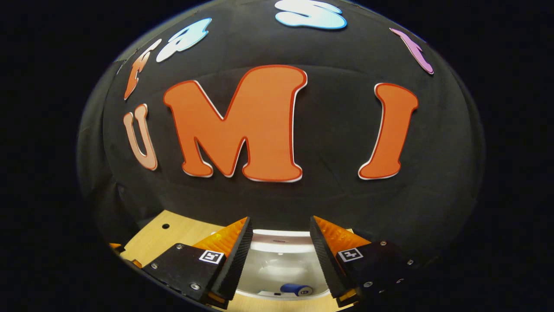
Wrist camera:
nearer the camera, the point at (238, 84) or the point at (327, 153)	The point at (238, 84)
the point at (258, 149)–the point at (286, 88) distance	157 mm
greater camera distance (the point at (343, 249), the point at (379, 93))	The point at (379, 93)
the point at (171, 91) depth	235 mm
